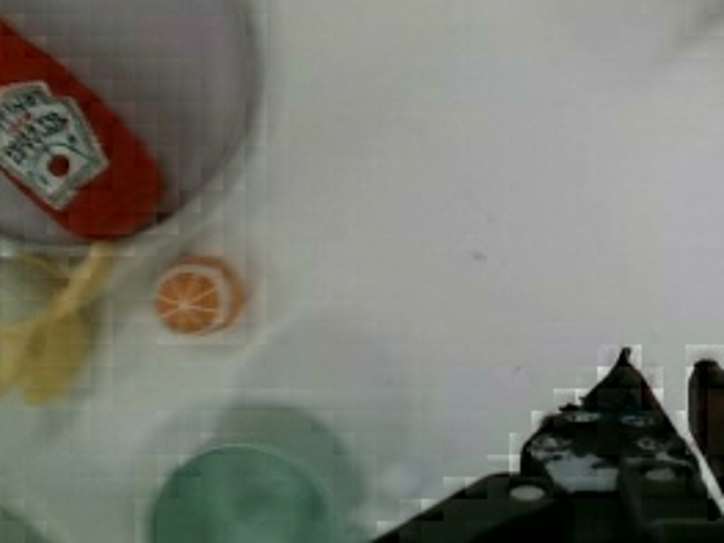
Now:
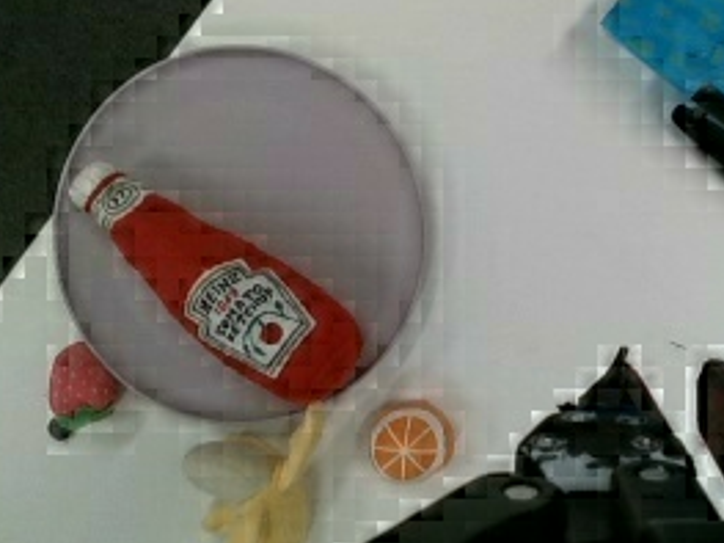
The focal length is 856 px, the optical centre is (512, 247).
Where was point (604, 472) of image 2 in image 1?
on the gripper
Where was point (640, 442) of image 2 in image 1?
on the gripper
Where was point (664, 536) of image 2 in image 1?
on the gripper
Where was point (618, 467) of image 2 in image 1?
on the gripper
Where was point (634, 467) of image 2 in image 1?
on the gripper
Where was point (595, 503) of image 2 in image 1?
on the gripper
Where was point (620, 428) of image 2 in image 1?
on the gripper
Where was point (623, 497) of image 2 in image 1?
on the gripper
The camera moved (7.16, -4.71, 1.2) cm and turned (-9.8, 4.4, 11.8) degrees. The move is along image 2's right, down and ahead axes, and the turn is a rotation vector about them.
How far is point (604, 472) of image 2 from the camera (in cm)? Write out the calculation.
Same point in image 1: it moves with the camera, so can't triangulate
Depth by eye ≈ 11.6 cm
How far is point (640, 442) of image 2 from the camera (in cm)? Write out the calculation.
Same point in image 1: it moves with the camera, so can't triangulate
Depth by eye ≈ 12.9 cm
